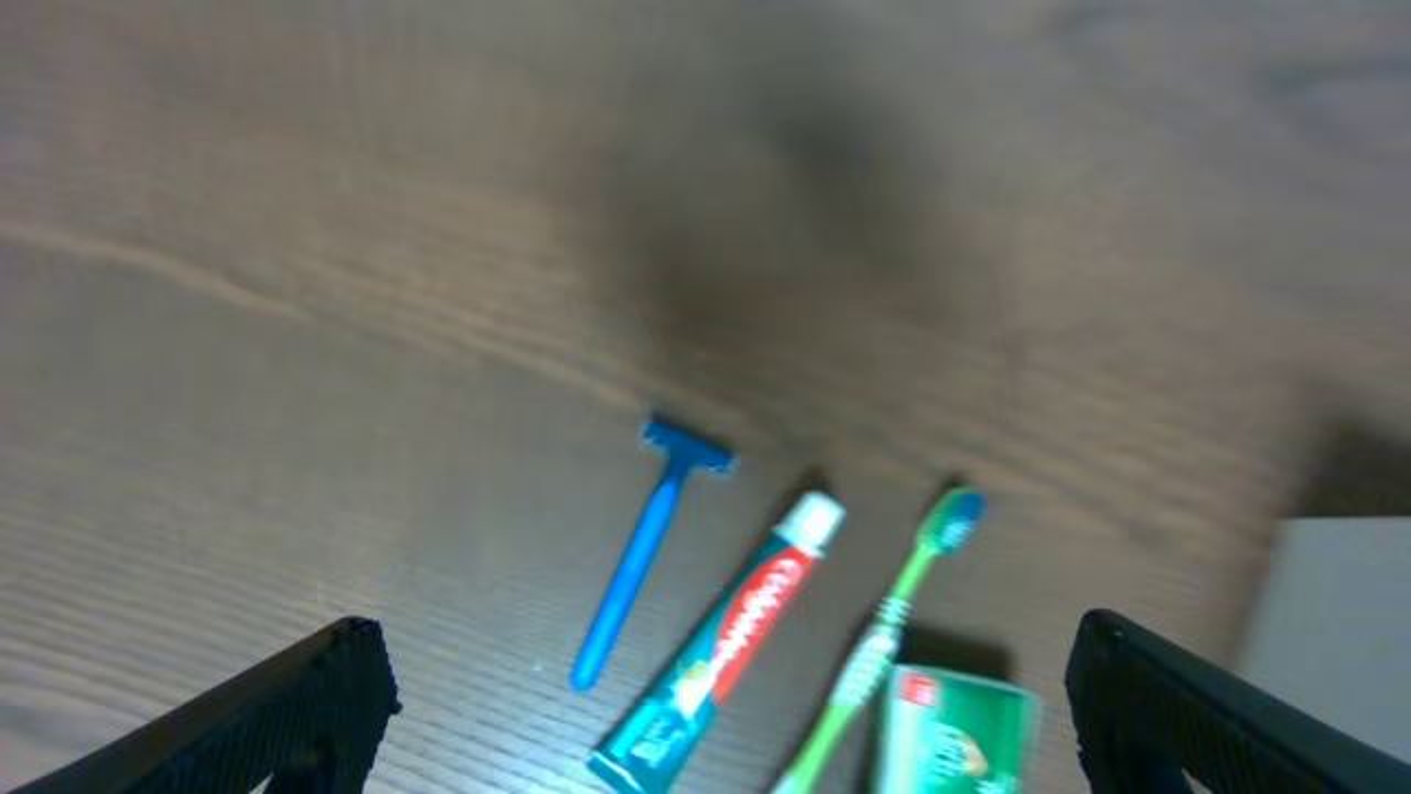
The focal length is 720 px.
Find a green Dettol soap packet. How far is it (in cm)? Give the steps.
Position in the image: (957, 717)
Edge pixels: (882, 727), (1030, 744)
Apparent size = √((1030 - 882)² + (744 - 727)²) = 149 px
True size ≈ 5.8 cm
Distance = focal length · true size / apparent size = 720 · 5.8 / 149 = 28.0 cm
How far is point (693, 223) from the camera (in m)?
0.339
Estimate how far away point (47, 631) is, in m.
0.295
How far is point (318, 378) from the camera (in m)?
0.318
